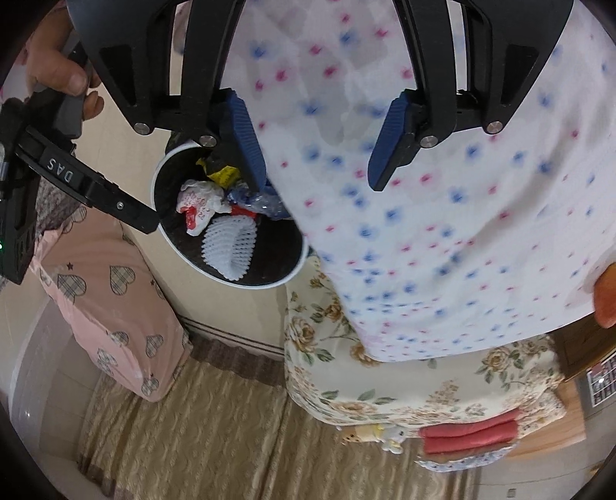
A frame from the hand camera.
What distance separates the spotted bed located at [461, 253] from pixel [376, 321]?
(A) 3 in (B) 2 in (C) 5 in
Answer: (C) 5 in
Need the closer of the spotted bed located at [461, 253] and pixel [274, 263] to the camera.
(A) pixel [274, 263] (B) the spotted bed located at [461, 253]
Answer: (B) the spotted bed located at [461, 253]
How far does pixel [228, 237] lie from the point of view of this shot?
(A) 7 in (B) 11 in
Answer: (B) 11 in
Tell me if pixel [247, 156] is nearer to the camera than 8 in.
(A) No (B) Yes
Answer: (B) Yes
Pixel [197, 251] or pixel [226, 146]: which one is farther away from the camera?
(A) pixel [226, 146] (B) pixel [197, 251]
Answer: (B) pixel [197, 251]
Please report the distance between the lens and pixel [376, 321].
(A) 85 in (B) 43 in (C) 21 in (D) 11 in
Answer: (D) 11 in
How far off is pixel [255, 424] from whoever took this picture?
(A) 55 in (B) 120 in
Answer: (A) 55 in
